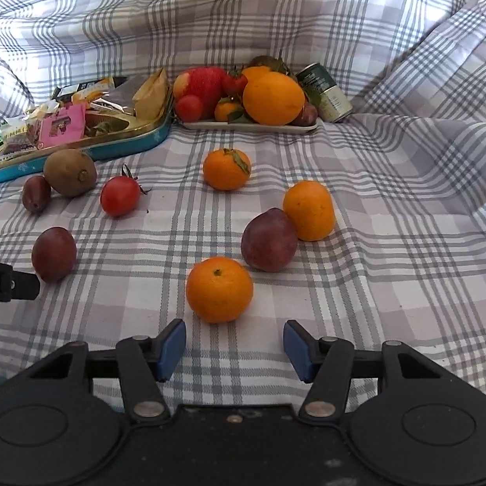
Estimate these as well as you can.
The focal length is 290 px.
The image puts the plaid cloth at a depth of 20.8 centimetres.
The image puts the kiwi seen at <69, 169> at a depth of 24.0 centimetres.
The image puts the plum seen at <269, 238> at a depth of 18.6 centimetres.
